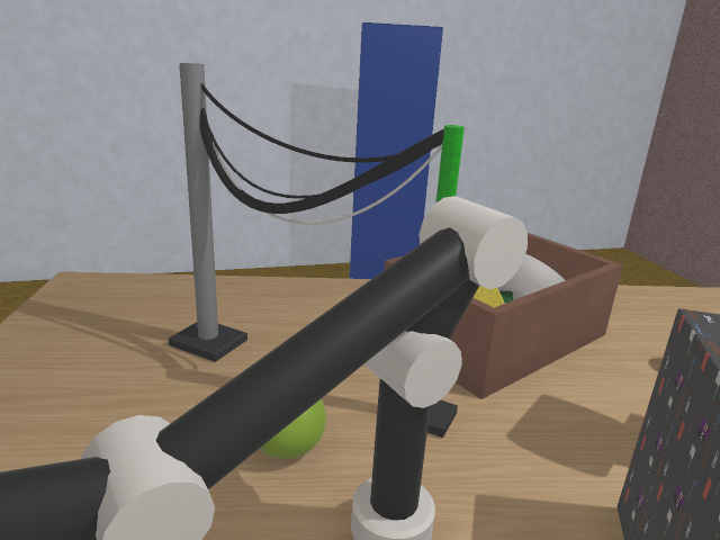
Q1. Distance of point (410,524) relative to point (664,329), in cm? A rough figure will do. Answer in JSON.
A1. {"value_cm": 64}

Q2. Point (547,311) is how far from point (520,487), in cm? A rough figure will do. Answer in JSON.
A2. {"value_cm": 25}

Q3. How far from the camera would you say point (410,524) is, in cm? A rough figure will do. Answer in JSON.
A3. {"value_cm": 46}

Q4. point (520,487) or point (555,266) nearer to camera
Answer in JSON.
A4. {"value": "point (520,487)"}

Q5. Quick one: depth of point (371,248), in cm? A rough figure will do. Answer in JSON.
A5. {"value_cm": 245}

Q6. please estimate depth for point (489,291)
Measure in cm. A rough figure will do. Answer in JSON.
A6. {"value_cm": 79}

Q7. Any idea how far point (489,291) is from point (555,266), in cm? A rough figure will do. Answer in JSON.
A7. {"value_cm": 18}

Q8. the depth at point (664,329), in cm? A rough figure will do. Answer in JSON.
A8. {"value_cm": 90}

